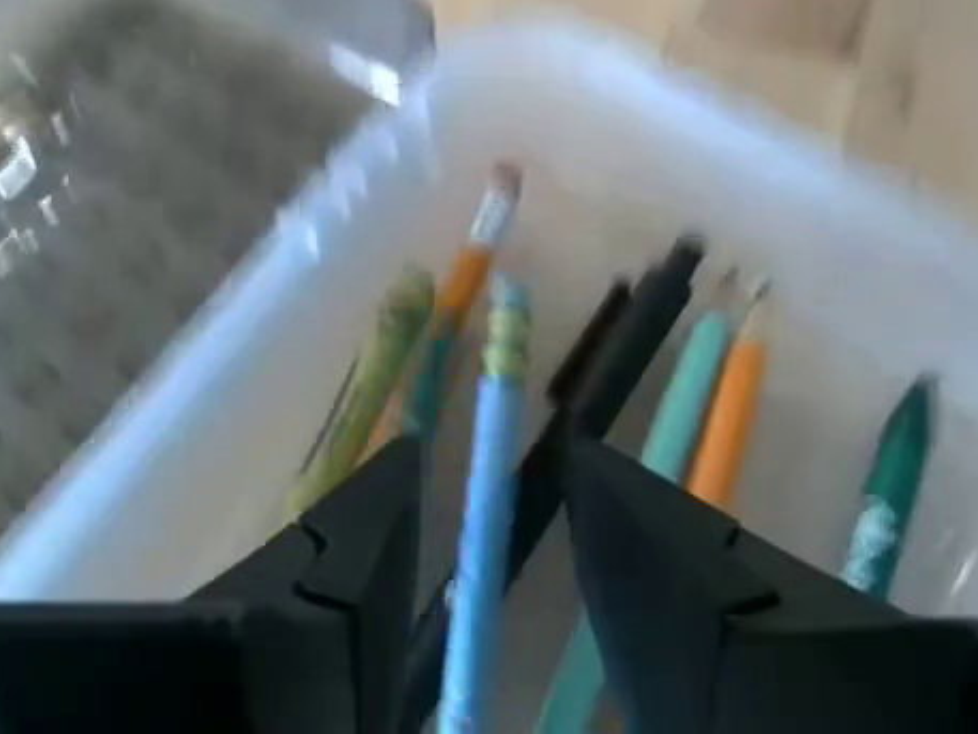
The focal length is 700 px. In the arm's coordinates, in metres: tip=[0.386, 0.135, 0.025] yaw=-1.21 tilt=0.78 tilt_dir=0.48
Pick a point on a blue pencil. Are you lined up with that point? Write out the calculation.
Blue pencil: at (482, 497)
Going straight down, the gripper lands at: (506, 483)
Gap right in the picture ~ -0.004 m
Gap up in the picture ~ -0.003 m
Picture right, in the arm's axes = (cos(yaw), sin(yaw)) = (cos(-1.21), sin(-1.21)) = (0.353, -0.936)
Picture up, in the arm's axes = (-sin(yaw), cos(yaw)) = (0.936, 0.353)
Move = gap right * picture right + gap up * picture up = -0.004 * (0.353, -0.936) + (-0.003) * (0.936, 0.353) = (-0.004, 0.003) m
Target = tip + move = (0.386, 0.135) + (-0.004, 0.003) = (0.382, 0.138) m
Length of the move = sqrt((-0.004)**2 + 0.003**2) = 0.005 m
Lined up (within 0.02 m)? 0.005 < 0.02, so yes
